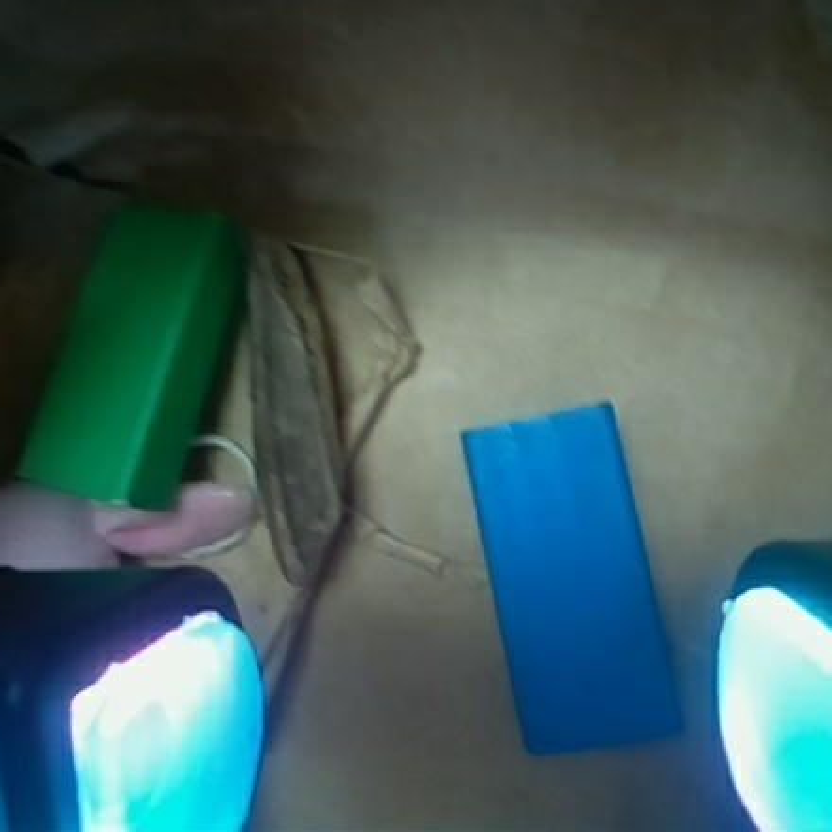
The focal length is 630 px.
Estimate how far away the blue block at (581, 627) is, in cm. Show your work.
Physical span ≈ 6.0 cm
Opposite edges: (538, 418), (606, 746)
Span in the image = √((606 - 538)² + (746 - 418)²) = 335 px
Distance from the camera = focal length · physical span / span in the image = 630 · 6.0 / 335 = 11.3 cm
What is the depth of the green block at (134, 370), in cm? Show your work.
Physical span ≈ 6.1 cm
Opposite edges: (91, 497), (189, 211)
Span in the image = √((189 - 91)² + (497 - 211)²) = 302 px
Distance from the camera = focal length · physical span / span in the image = 630 · 6.1 / 302 = 12.7 cm
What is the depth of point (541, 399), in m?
0.131
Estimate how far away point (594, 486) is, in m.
0.115
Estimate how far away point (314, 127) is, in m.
0.132
